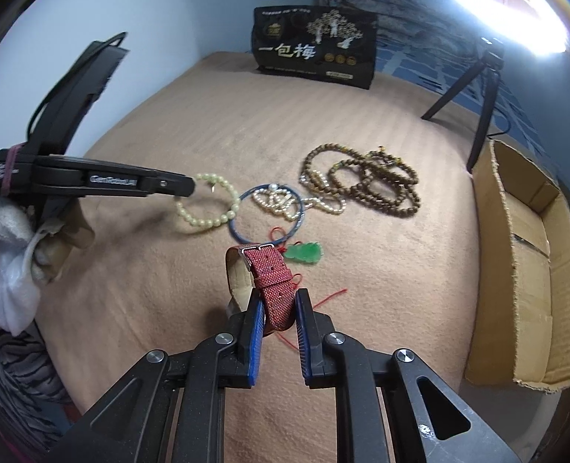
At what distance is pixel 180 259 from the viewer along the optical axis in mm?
192

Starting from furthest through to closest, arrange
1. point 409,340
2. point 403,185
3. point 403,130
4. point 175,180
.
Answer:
point 403,130 > point 403,185 > point 175,180 > point 409,340

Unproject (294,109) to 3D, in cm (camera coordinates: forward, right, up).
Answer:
(29.9, 1.5, 17.9)

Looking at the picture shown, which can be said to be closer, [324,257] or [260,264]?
[260,264]

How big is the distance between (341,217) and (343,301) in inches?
3.01

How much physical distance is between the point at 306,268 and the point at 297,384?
9.1 centimetres

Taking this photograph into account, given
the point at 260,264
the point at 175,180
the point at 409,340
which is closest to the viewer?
the point at 260,264

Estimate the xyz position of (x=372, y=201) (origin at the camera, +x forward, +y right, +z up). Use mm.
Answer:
(201, 82, 29)

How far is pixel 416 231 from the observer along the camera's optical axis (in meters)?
0.186

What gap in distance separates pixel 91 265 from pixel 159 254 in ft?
0.369

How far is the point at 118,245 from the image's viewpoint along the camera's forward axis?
0.209 metres

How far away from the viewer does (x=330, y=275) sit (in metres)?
0.174

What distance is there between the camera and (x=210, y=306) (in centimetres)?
16.9

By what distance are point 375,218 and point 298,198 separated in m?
0.074

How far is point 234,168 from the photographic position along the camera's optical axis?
0.244 meters

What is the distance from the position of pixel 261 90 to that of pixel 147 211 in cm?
27.9

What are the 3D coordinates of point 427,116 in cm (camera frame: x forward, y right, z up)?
(28.1, 23.1, 18.7)

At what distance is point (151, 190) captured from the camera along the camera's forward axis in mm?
135

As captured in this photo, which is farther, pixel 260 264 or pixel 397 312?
pixel 397 312

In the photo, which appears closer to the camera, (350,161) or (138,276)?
(138,276)

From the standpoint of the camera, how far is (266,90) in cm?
34.1

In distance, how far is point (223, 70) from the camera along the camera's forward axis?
422mm

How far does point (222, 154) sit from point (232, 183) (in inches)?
2.14
